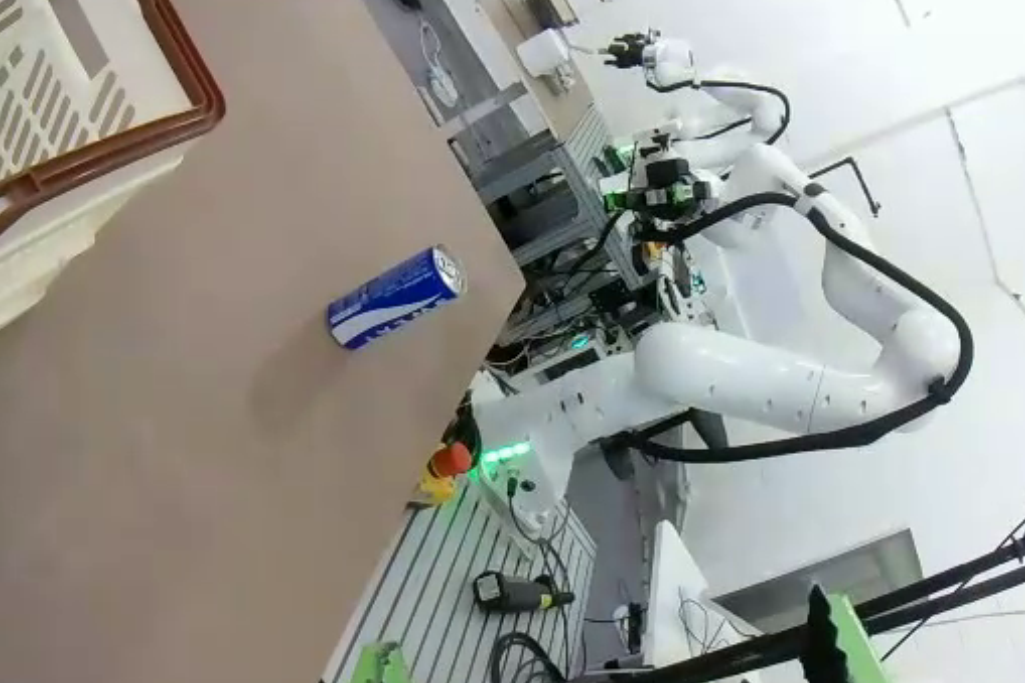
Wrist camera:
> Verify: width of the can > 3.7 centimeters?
Yep
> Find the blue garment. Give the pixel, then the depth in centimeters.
This photo doesn't show any blue garment.
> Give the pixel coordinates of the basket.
<49, 77>
